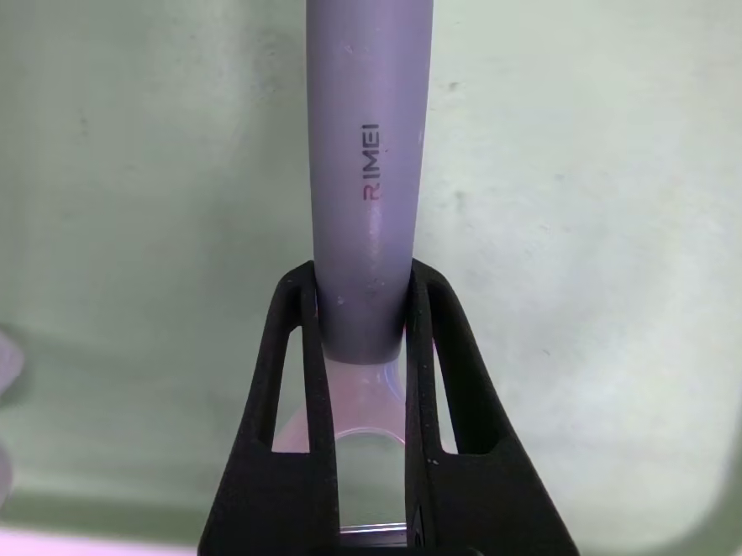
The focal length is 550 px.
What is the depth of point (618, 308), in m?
0.170
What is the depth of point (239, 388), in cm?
17.2
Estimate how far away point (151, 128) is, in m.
0.161
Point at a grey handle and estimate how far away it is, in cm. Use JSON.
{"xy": [369, 34], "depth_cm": 10.2}
